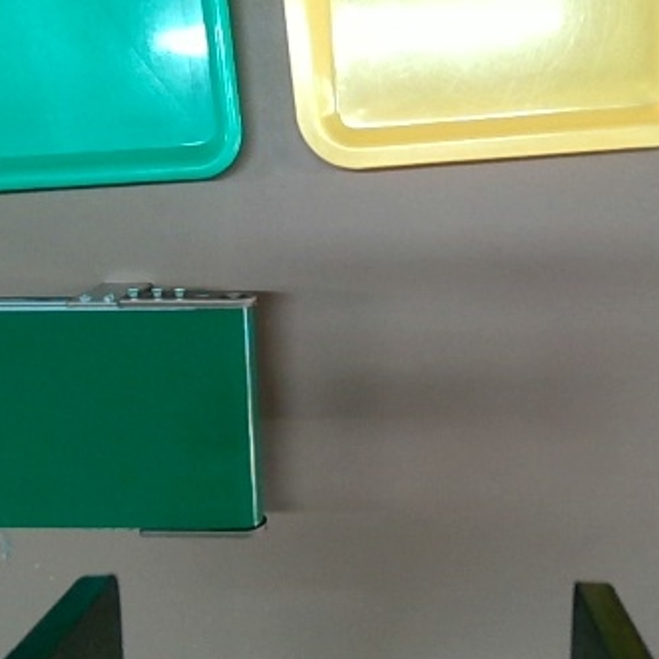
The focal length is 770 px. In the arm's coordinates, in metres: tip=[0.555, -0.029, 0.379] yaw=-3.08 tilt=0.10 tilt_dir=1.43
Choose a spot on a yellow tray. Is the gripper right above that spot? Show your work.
Yellow tray: at (500, 6)
Going straight down, the gripper lands at: (394, 291)
Error right in the picture ≈ 0.071 m
Error up in the picture ≈ 0.186 m
Picture right, in the arm's axes = (cos(yaw), sin(yaw)) = (cos(-3.08), sin(-3.08)) = (-0.998, -0.062)
Picture up, in the arm's axes = (-sin(yaw), cos(yaw)) = (0.062, -0.998)
Move = error right · picture right + error up · picture up = 0.071 · (-0.998, -0.062) + 0.186 · (0.062, -0.998) = (-0.059, -0.190) m
Target = tip + move = (0.555, -0.029) + (-0.059, -0.190) = (0.496, -0.219) m
Length of the move = √((-0.059)² + (-0.190)²) = 0.199 m
Lined up (within 0.02 m)? 0.199 ≥ 0.02, so no
